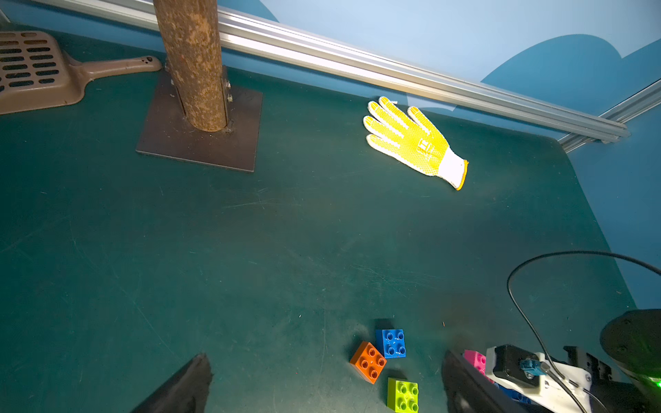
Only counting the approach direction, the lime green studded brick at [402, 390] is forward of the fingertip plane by 10 centimetres.
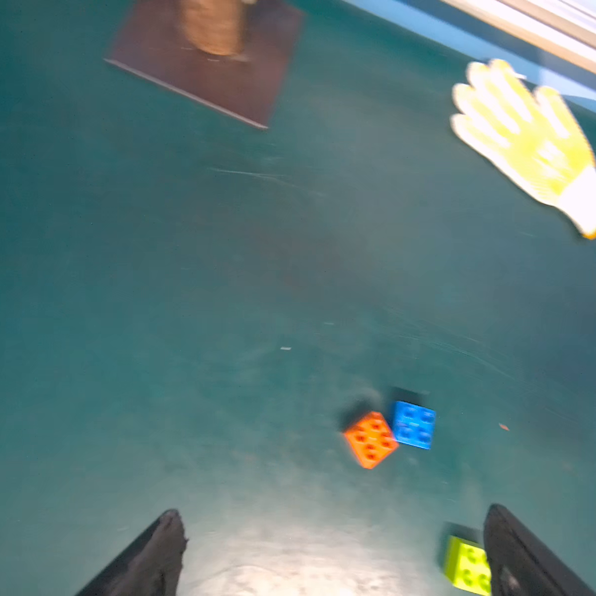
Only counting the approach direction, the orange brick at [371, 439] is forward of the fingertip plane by 14 centimetres.
